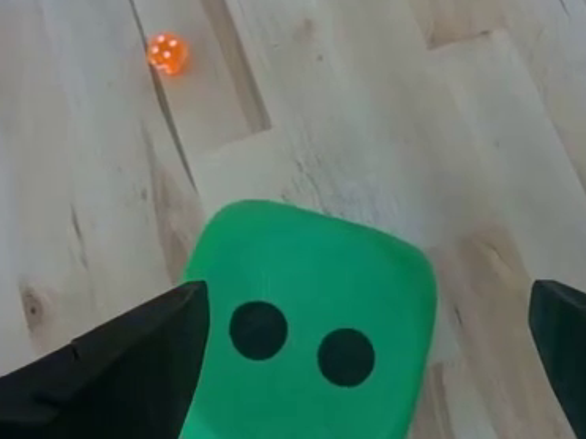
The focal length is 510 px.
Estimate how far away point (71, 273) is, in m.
0.227
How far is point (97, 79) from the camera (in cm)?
24.6
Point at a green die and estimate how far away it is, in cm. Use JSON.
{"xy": [319, 283], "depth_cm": 15.3}
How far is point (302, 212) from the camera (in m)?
0.163
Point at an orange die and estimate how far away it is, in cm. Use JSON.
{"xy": [166, 48], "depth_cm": 23.9}
